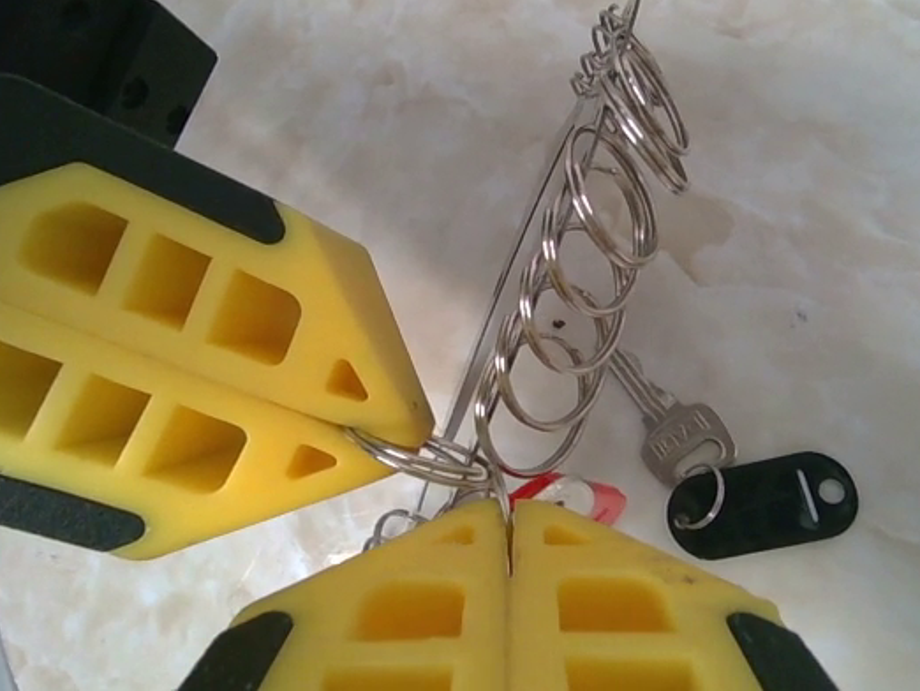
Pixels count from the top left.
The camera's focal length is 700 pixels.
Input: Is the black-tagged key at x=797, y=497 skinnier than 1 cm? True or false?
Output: false
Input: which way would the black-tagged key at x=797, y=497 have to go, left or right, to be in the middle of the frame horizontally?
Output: left
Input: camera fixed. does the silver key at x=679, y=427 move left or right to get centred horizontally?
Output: left
